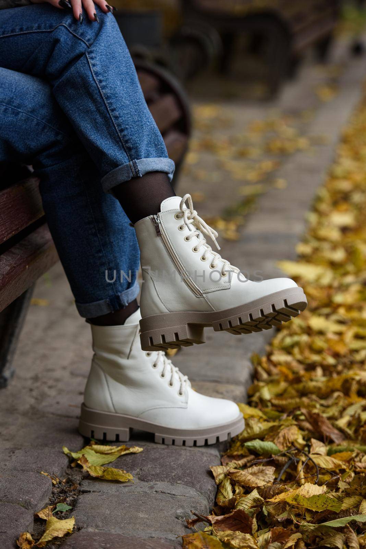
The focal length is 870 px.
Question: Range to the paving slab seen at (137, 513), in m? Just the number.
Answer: 1.36

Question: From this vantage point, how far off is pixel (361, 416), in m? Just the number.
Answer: 1.64

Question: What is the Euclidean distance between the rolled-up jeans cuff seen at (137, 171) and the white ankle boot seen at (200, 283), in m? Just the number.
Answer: 0.21

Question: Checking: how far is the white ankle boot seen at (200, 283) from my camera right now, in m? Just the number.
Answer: 1.42

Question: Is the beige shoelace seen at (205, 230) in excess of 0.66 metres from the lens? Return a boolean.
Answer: true

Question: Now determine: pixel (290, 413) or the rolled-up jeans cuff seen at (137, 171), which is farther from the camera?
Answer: pixel (290, 413)

